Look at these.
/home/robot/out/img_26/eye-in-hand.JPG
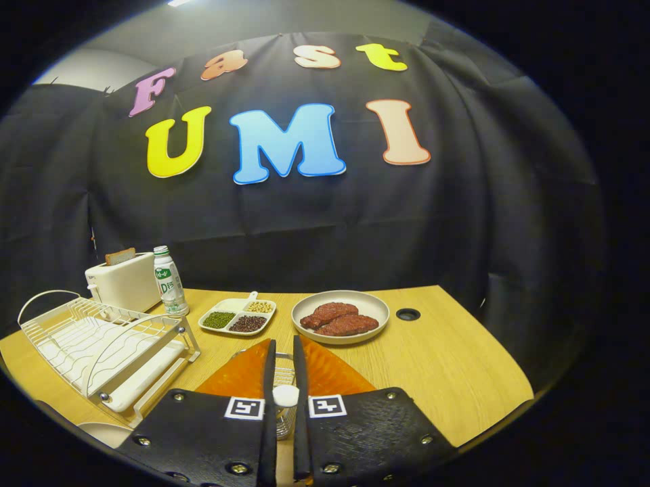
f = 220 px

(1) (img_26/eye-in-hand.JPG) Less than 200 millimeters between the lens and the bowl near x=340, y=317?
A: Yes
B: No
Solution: B
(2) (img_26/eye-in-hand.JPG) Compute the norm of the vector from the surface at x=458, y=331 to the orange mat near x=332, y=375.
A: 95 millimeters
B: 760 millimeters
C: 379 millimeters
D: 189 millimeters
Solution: C
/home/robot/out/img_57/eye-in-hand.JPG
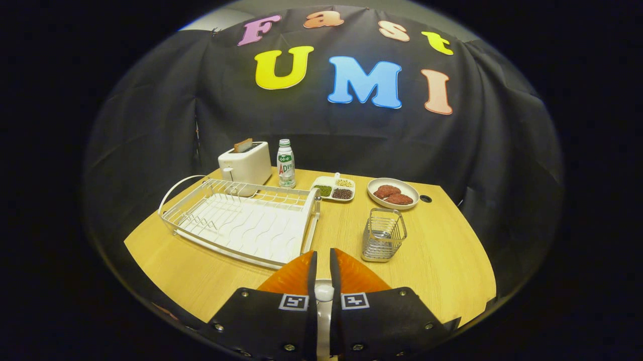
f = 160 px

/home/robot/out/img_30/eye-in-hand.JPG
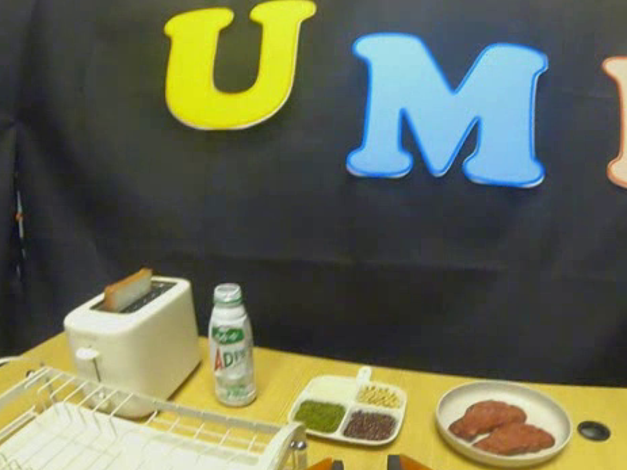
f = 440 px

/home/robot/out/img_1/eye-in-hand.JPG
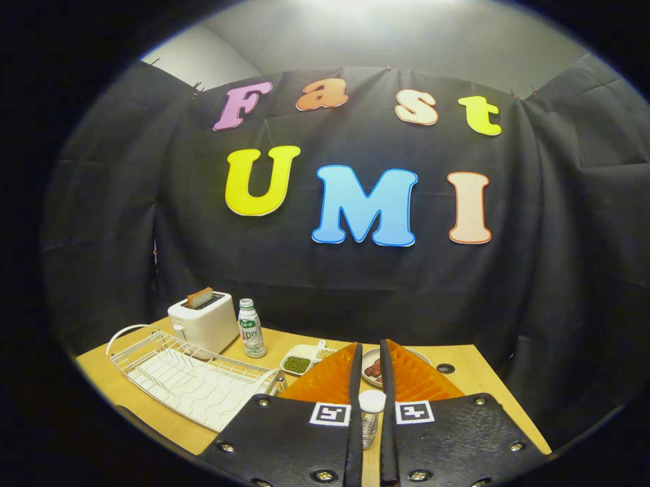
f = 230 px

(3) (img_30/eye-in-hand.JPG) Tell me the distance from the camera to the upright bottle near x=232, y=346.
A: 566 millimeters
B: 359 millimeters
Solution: A
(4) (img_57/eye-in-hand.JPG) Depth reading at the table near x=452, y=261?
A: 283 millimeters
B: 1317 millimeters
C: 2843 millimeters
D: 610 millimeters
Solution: A
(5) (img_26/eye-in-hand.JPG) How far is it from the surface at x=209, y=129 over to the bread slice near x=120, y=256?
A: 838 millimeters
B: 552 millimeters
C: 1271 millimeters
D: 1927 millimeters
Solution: B
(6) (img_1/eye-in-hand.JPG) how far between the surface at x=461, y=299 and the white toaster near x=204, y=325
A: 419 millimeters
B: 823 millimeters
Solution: B
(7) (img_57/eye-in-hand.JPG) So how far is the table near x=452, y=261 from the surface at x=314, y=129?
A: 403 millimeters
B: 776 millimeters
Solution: B
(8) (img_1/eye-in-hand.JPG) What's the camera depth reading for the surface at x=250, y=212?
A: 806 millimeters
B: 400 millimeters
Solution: A
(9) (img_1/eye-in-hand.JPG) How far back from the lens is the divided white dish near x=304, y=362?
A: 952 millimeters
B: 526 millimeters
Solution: B
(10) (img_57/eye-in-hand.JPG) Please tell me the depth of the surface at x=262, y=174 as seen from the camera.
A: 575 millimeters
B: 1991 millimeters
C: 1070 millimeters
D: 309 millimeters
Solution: A
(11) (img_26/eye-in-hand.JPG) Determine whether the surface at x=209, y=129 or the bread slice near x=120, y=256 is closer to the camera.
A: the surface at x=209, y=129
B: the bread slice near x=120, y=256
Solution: B
